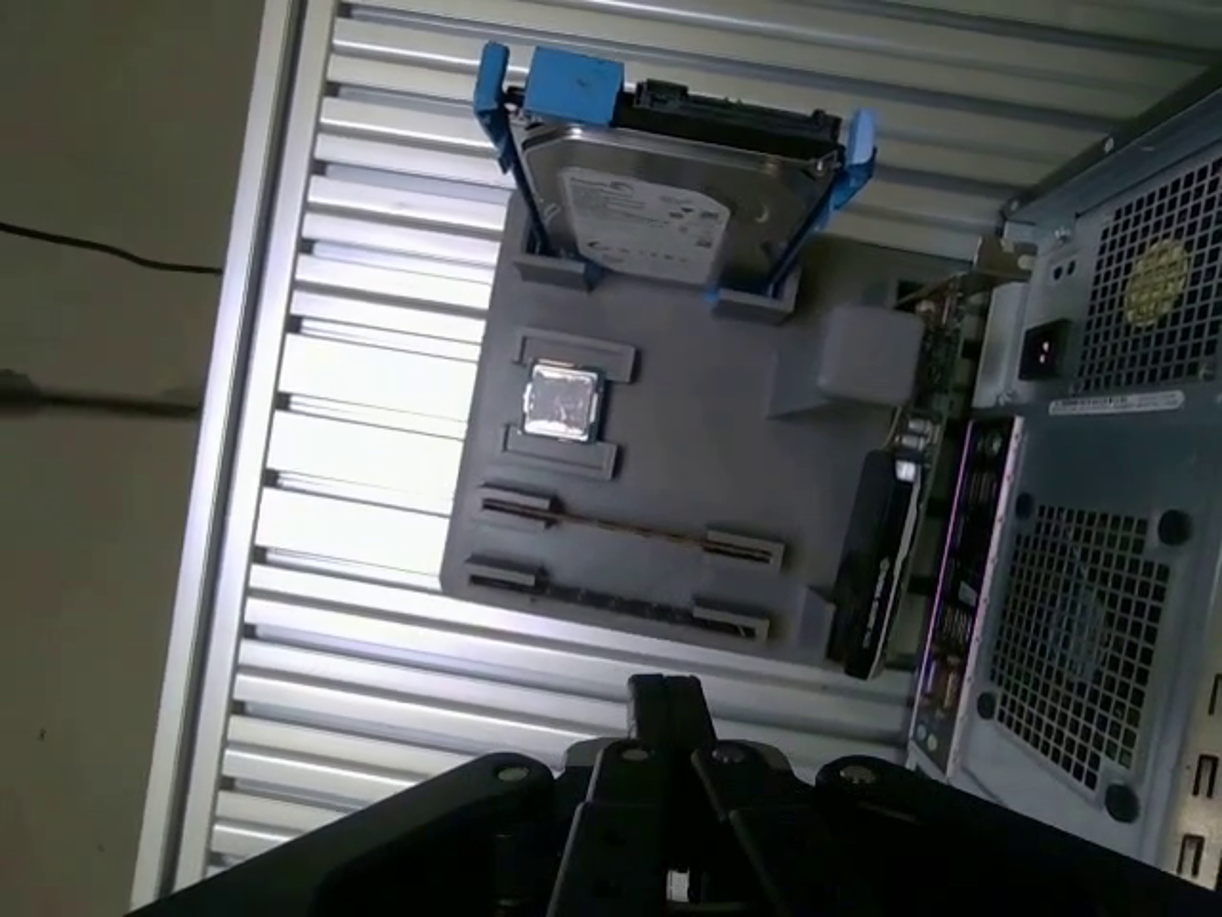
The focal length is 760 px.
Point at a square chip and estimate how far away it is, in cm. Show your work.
Pixel: (562, 400)
Opposite edges: (523, 396), (599, 407)
Span in pixels = √((599 − 523)² + (407 − 396)²) = 77 px
Real span ≈ 3.6 cm
Depth = focal length × real span ÷ span in pixels = 760 × 3.6 ÷ 77 = 35.5 cm
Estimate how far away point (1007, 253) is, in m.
0.243
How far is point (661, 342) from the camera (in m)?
0.366
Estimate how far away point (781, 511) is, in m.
0.366
